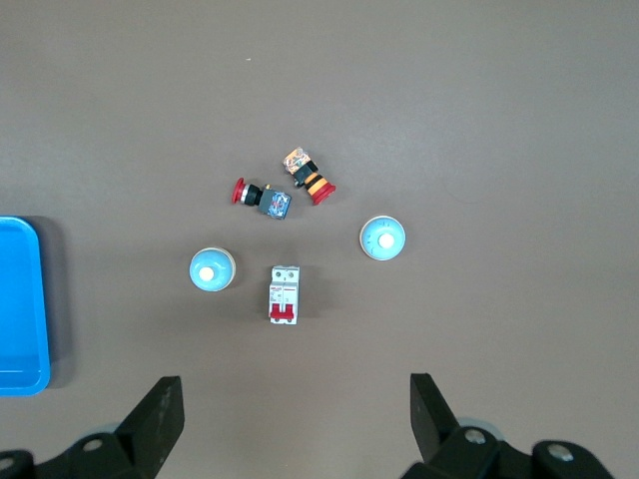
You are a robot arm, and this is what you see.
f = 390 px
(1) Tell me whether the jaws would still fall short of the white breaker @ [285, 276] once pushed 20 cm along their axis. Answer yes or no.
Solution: Yes.
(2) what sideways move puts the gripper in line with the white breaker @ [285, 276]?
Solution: Left 3.6 cm.
